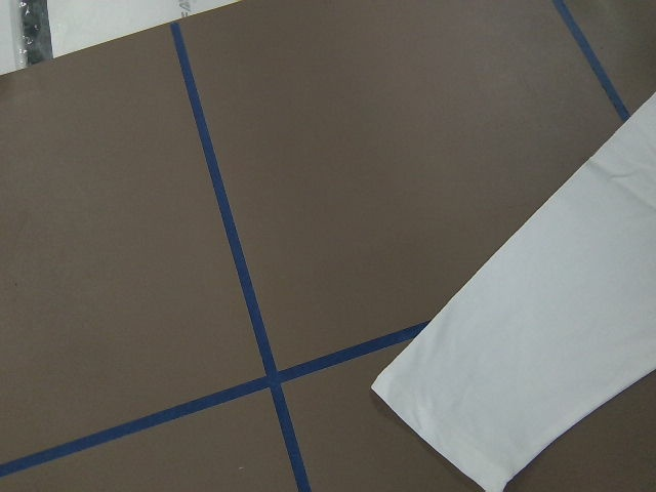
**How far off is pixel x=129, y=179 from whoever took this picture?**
I'd say 476 mm.

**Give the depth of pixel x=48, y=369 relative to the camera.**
About 428 mm.

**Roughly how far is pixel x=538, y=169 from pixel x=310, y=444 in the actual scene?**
~328 mm

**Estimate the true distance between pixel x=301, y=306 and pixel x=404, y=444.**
The distance is about 144 mm.

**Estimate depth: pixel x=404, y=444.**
Estimated at 395 mm.

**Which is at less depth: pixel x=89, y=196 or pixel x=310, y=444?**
Looks like pixel x=310, y=444.

